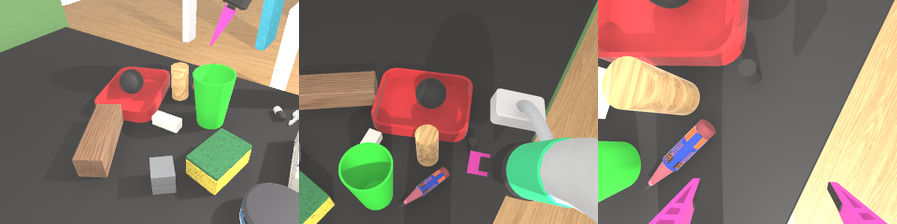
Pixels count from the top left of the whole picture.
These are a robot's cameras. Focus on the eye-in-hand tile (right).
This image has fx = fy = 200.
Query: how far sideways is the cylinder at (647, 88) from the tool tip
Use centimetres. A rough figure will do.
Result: 8 cm left
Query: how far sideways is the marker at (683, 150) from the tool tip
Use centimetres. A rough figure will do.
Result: 7 cm left
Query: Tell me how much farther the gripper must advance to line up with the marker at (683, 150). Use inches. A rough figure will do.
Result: about 3 in
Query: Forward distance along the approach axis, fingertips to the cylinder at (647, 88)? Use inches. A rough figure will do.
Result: about 2 in
